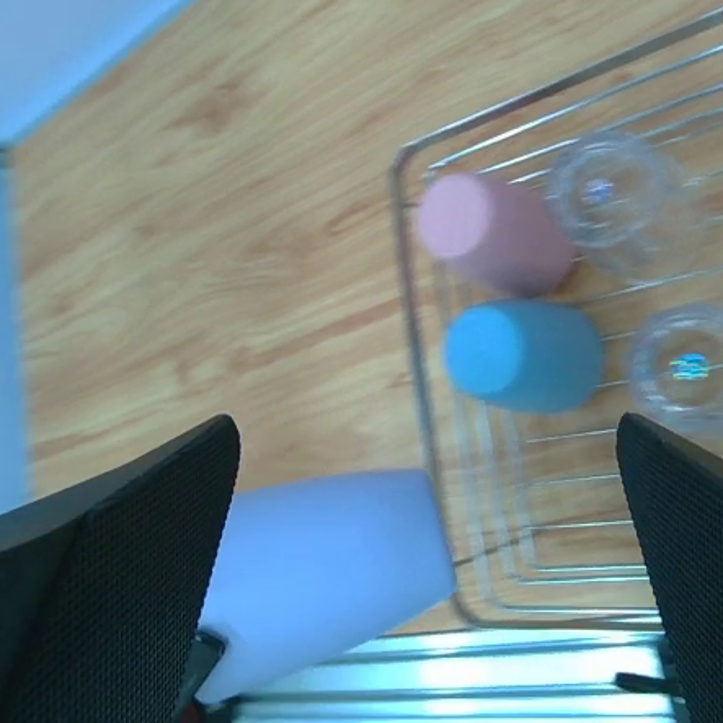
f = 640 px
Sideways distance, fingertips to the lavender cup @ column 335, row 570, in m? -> left: 0.04 m
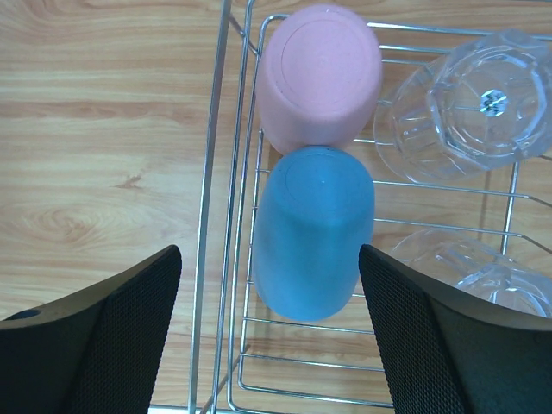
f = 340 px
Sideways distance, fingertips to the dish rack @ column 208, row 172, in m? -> left: 0.03 m
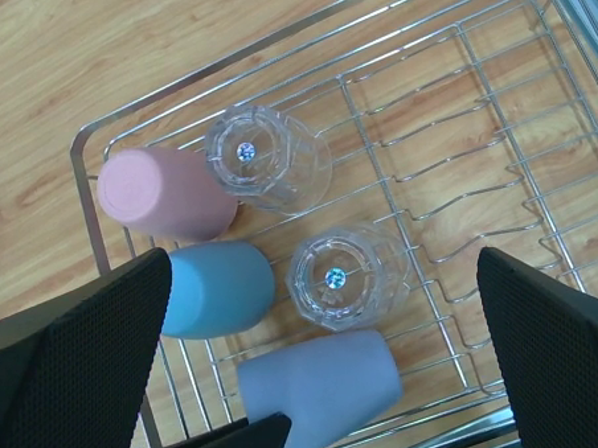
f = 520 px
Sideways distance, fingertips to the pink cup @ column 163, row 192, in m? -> left: 0.11 m
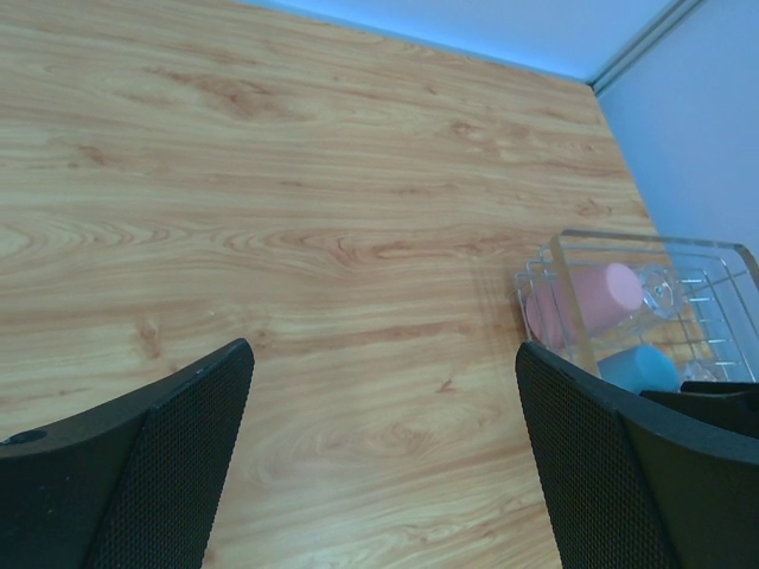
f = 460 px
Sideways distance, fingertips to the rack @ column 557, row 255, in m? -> right: 0.18 m
